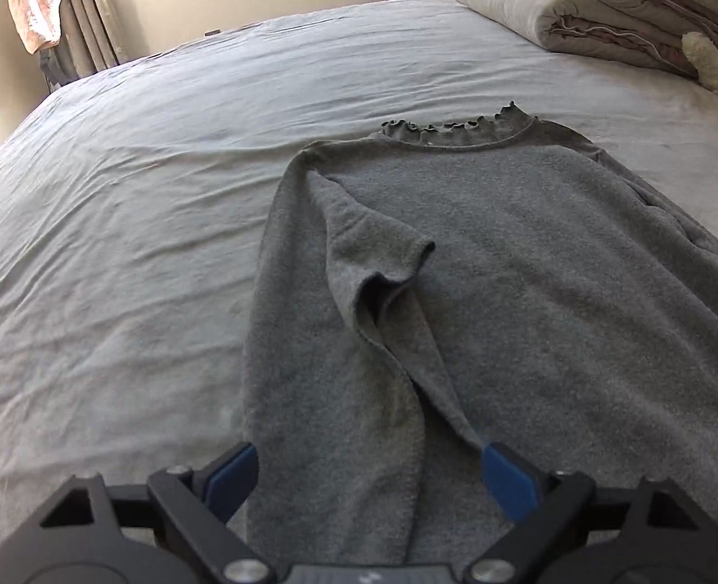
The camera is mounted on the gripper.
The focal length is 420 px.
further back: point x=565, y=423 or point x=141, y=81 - Point x=141, y=81
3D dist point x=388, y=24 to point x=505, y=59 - 369 millimeters
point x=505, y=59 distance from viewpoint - 582 millimeters
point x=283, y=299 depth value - 250 millimeters
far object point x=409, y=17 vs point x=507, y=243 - Point x=409, y=17
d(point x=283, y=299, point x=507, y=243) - 145 millimeters
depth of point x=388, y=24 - 819 millimeters
